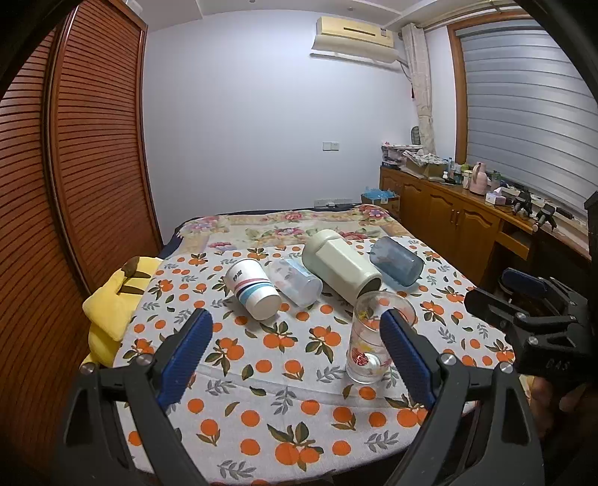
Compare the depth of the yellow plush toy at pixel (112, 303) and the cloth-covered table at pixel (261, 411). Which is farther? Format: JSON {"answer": "yellow plush toy"}
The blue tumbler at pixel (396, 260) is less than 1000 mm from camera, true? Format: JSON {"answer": true}
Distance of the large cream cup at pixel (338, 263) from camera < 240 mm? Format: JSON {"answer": false}
